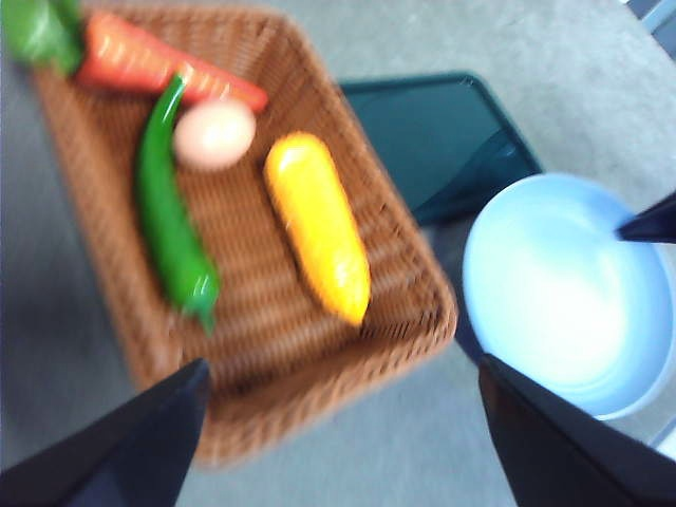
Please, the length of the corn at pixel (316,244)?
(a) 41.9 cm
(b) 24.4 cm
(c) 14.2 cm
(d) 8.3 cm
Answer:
c
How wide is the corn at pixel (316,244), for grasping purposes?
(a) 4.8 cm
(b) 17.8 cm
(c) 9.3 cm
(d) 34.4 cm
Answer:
a
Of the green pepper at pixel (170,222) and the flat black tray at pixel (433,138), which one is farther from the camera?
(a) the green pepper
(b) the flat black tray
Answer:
b
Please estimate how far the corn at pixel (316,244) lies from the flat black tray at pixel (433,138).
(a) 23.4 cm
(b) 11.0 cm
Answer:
a
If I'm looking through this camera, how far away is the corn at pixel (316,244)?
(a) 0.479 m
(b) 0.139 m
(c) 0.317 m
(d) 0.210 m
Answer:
c
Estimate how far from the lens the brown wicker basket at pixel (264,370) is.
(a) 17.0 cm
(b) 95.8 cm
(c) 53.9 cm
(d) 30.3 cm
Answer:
d
